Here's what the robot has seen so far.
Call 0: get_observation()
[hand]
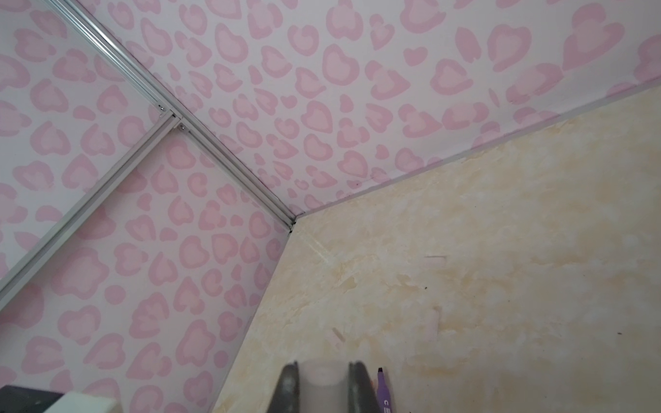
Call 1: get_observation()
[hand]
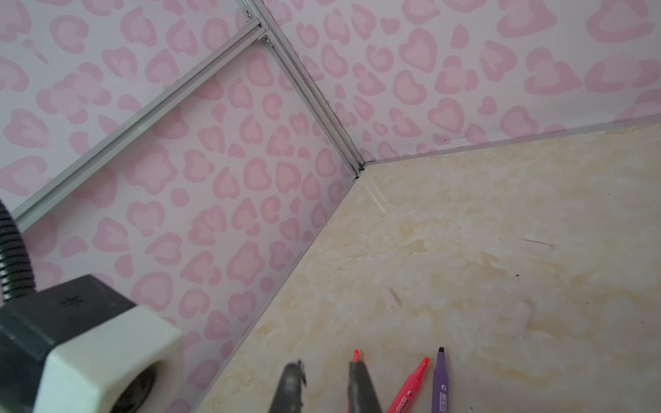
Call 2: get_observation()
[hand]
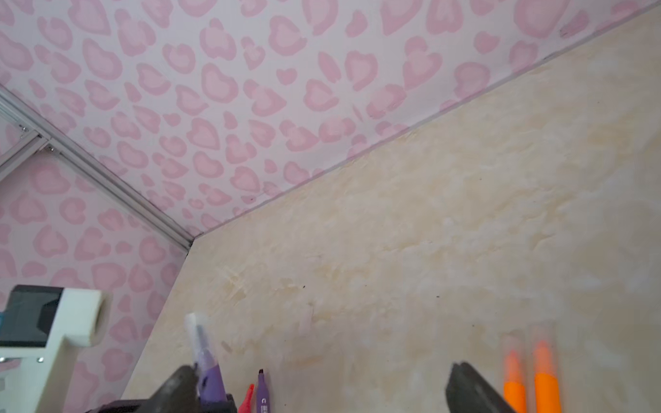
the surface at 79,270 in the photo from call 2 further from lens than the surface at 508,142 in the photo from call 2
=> Yes
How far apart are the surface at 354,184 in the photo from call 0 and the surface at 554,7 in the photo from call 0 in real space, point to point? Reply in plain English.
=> 46.9 cm or so.
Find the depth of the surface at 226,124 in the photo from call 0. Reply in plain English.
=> Somewhere near 78.0 cm.
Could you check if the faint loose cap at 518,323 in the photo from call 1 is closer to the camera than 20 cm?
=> No
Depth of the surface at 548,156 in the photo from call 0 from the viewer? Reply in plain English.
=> I'd say 47.0 cm.
